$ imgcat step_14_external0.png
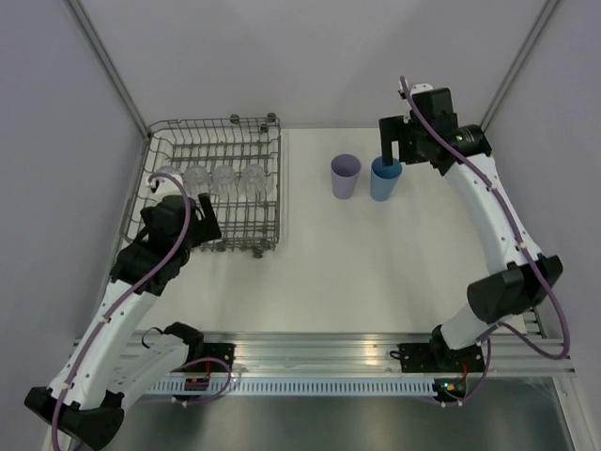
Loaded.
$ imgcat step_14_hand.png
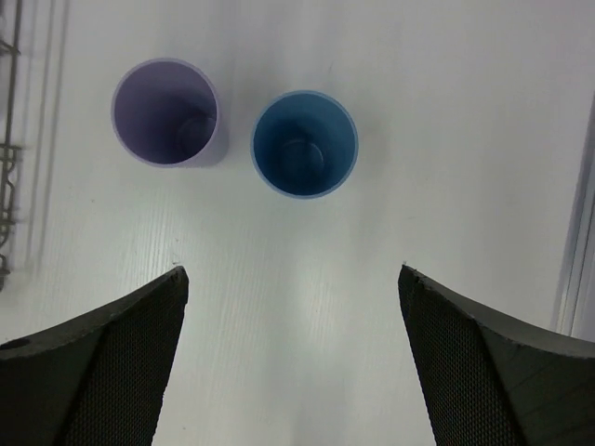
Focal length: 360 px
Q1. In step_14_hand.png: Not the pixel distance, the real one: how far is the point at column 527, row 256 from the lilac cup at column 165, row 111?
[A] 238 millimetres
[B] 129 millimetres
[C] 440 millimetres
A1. C

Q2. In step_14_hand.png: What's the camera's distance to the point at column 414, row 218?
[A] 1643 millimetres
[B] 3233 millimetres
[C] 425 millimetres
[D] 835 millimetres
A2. C

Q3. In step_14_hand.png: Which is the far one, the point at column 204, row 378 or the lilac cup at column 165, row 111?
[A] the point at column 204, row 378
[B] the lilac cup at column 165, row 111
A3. A

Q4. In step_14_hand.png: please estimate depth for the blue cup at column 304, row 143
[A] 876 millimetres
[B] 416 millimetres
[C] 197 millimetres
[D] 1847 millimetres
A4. B

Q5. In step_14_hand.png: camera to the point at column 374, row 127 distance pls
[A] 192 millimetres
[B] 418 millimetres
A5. B

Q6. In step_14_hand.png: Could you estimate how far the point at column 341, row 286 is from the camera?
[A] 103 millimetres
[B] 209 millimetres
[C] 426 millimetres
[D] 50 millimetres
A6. C

